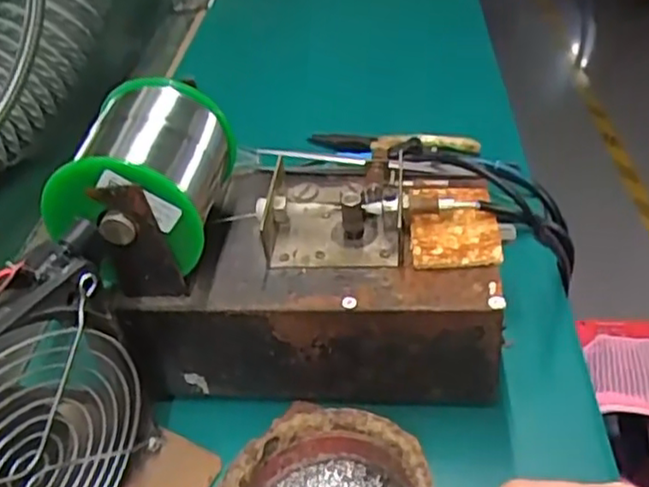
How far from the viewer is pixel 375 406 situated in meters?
0.343

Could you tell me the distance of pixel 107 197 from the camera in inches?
10.97

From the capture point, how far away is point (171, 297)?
31.2 centimetres

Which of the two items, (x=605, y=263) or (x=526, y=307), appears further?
(x=605, y=263)

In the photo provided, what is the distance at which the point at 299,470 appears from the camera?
30.9 cm

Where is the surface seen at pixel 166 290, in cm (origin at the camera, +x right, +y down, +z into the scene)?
(-7.3, 2.2, 31.2)

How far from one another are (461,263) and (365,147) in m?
0.207

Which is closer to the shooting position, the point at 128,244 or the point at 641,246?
the point at 128,244

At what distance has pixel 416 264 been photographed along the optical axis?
1.018ft

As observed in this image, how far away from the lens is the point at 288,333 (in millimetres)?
311

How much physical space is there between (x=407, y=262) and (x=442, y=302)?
31 mm

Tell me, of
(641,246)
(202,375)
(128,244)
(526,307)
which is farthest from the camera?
(641,246)

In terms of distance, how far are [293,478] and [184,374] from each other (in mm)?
76

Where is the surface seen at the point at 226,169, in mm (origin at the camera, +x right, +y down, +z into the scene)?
(-51, -38, 353)

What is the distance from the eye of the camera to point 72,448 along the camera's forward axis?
27.2 centimetres

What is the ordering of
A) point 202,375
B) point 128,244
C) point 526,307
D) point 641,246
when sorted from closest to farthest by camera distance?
1. point 128,244
2. point 202,375
3. point 526,307
4. point 641,246

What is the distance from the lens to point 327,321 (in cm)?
30.3

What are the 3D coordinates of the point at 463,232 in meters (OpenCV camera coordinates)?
(0.066, -0.005, 0.319)

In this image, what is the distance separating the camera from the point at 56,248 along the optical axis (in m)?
0.252

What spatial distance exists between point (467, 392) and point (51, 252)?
0.198m

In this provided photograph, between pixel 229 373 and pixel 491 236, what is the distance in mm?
143

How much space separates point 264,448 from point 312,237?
10.4 cm

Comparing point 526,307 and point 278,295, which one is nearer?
point 278,295
